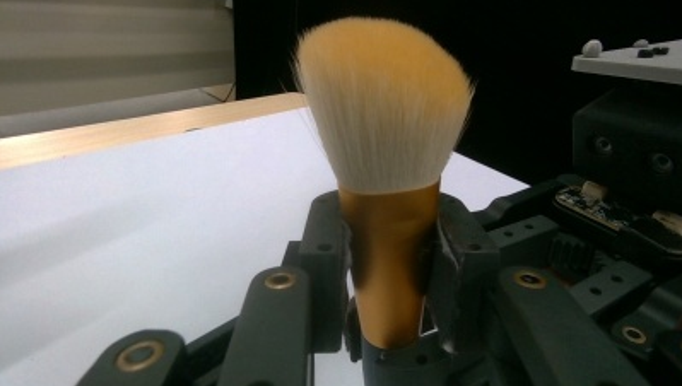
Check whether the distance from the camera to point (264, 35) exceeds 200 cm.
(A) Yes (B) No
(B)
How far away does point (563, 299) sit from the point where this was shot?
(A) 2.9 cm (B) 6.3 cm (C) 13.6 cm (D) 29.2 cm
(B)
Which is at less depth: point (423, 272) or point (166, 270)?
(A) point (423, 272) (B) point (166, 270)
(A)
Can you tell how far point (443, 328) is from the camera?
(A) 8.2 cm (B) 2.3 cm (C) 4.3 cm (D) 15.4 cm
(A)
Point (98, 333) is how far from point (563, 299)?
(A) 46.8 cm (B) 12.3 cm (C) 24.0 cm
(C)
